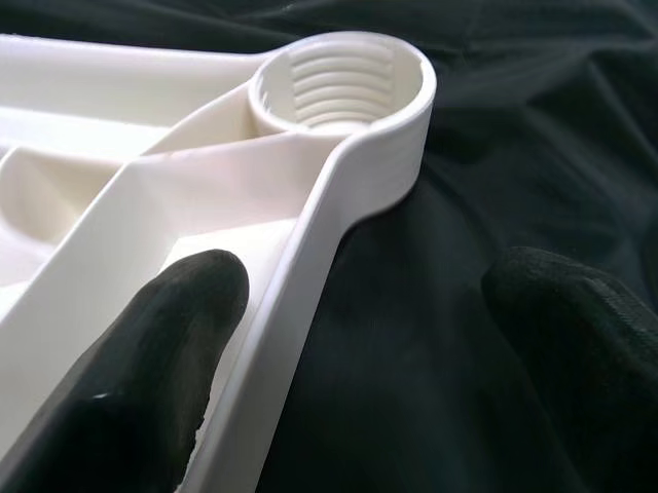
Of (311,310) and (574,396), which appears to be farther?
(311,310)

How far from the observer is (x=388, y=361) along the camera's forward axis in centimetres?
10.4

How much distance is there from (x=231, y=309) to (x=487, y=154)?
0.108m

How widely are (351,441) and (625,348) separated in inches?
2.37

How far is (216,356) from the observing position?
8.1 centimetres

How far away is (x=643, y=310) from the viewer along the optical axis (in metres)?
0.064

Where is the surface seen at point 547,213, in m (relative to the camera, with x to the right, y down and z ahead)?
(0.067, -0.009, 0.131)

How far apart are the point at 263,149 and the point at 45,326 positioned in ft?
0.227

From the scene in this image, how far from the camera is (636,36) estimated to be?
0.585 feet

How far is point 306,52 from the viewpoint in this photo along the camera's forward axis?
0.143 meters

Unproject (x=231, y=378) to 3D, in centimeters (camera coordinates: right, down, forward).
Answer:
(-1.8, 2.4, 7.0)

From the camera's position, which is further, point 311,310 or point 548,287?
point 311,310

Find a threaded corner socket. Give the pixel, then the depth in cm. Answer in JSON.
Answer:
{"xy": [339, 87], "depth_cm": 15.1}

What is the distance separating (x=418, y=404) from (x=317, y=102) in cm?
10.9

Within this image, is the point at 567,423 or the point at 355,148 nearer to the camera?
the point at 567,423

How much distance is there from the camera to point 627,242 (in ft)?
0.397

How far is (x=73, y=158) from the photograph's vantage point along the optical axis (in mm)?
126

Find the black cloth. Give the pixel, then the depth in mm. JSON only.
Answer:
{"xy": [483, 134], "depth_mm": 147}

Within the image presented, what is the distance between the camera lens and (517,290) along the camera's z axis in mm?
91
